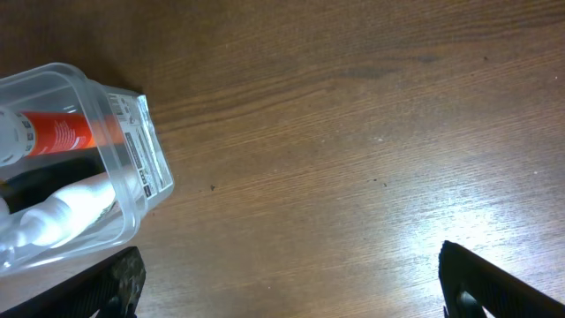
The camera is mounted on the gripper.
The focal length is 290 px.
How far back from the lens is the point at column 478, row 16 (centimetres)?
25.6 cm
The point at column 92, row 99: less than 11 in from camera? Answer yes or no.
yes
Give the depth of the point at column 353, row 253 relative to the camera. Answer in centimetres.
30.0 cm
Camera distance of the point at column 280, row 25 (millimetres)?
269 mm
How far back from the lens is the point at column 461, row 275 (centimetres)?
7.7 cm
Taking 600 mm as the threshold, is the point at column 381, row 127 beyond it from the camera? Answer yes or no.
no
